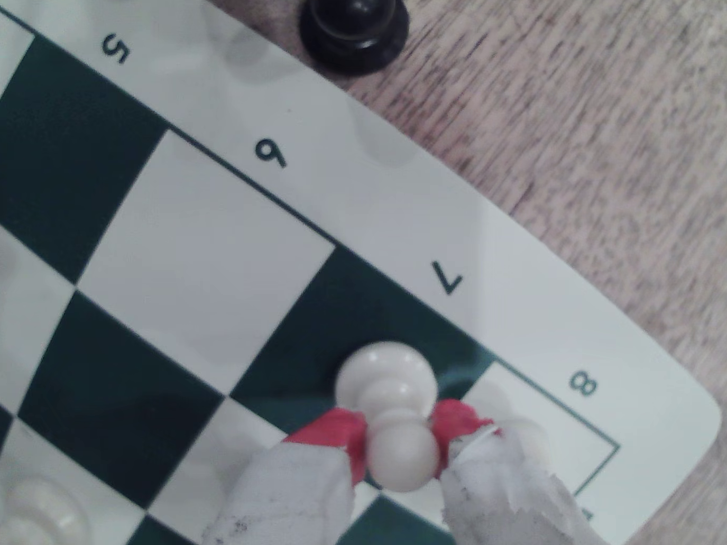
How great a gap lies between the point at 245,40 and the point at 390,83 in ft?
0.09

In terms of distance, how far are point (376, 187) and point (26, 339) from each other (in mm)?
78

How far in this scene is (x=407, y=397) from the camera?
0.11 m

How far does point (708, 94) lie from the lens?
0.11 meters

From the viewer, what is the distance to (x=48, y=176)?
0.364 ft

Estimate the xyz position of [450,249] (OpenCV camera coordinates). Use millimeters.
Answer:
(15, -4, 115)

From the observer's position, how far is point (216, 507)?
0.13 metres

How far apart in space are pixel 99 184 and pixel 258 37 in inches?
1.57

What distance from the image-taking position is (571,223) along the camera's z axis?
116mm

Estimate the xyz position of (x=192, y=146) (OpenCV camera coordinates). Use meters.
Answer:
(-0.030, -0.023, 0.110)

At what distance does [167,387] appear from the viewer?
121mm

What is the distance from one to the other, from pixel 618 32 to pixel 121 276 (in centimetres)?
10.5

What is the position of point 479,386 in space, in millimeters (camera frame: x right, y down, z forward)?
(22, 22, 122)

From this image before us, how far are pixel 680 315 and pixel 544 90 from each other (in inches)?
2.11

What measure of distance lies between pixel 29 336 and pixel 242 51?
0.235ft

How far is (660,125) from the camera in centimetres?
11.1

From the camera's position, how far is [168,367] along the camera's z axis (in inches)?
4.74

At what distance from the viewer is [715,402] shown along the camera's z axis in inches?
4.91
